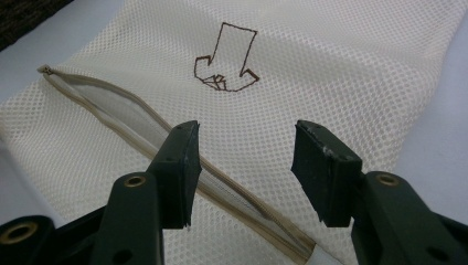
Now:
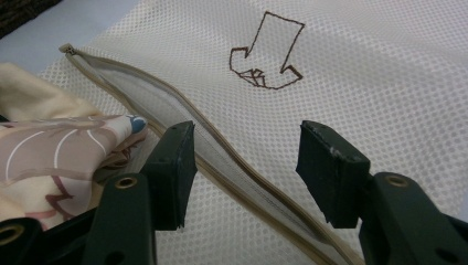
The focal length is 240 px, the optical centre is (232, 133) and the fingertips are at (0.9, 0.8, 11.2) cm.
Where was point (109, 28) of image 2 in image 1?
[84, 47]
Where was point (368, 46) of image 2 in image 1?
[311, 47]
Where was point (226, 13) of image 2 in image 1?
[189, 26]
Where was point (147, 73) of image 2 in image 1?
[118, 86]
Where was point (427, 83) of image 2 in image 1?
[362, 75]
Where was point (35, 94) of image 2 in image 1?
[14, 113]
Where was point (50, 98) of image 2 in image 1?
[28, 116]
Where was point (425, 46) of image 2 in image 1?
[360, 43]
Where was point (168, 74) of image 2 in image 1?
[137, 85]
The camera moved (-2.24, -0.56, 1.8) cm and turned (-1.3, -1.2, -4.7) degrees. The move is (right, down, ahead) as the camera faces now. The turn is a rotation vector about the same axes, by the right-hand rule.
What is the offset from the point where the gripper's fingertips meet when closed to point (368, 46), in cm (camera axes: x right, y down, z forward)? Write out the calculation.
Same point in image 1: (311, 47)
Lens distortion: small
Corrected for the turn = (311, 47) rotated by (1.3, 1.2, 4.7) degrees = (324, 47)
Shift in x = 324 − 368 = -44 px
Pixels from centre = 324 − 232 = 92 px
Depth = (focal length × move right − pixels from centre × move ahead) / shift = (240 × (-2.24) − 92 × 1.8) / (-44) = (-537.6 − 165.6) / (-44) = -703.2 / (-44) = 16.0 cm
Right of the camera = (x − centre x) × depth / focal length = (368 − 232) × 16.0 / 240 = 9.1 cm
Down from the camera = (y − centre y) × depth / focal length = (46 − 133) × 16.0 / 240 = -5.8 cm
From the fingertips = (right, down, depth) − fingertips = (9.1, -5.8, 16.0) − (0.9, 0.8, 11.2) = (8.2, -6.6, 4.8) cm
Would closing now pinch that exact spot? no
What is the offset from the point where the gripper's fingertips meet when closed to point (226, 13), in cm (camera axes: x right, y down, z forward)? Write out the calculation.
Same point in image 1: (189, 26)
Lens distortion: small
Corrected for the turn = (189, 26) rotated by (1.3, 1.2, 4.7) degrees = (203, 17)
Shift in x = 203 − 226 = -23 px
Pixels from centre = 203 − 232 = -29 px
Depth = (focal length × move right − pixels from centre × move ahead) / shift = (240 × (-2.24) − (-29) × 1.8) / (-23) = (-537.6 − (-52.2)) / (-23) = -485.4 / (-23) = 21.1 cm
Right of the camera = (x − centre x) × depth / focal length = (226 − 232) × 21.1 / 240 = -0.5 cm
Down from the camera = (y − centre y) × depth / focal length = (13 − 133) × 21.1 / 240 = -10.6 cm
From the fingertips = (right, down, depth) − fingertips = (-0.5, -10.6, 21.1) − (0.9, 0.8, 11.2) = (-1.4, -11.4, 9.9) cm
Would closing now pinch that exact spot? no
